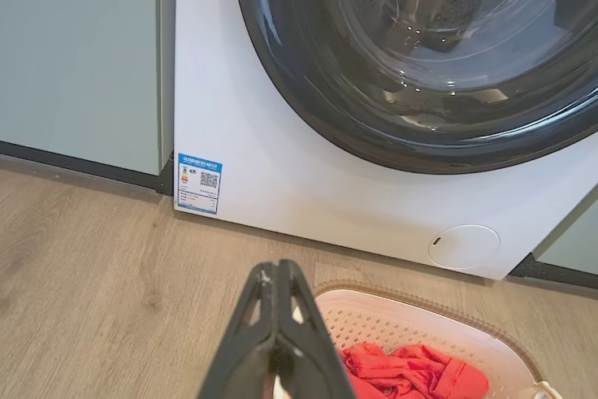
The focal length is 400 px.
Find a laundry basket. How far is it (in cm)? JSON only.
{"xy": [383, 318], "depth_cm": 50.1}
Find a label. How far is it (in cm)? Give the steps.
Pixel: (200, 174)
Opposite edges: (177, 181), (219, 186)
Span in the image = √((219 − 177)² + (186 − 181)²) = 42 px
True span ≈ 6.6 cm
Depth = focal length × true span / span in the image = 400 × 6.6 / 42 = 62.9 cm
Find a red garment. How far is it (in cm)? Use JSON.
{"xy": [420, 389], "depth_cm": 47.9}
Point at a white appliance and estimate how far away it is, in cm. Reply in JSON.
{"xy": [578, 44], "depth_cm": 41.5}
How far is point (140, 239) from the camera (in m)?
0.655
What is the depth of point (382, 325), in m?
0.512
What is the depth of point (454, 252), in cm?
67.4
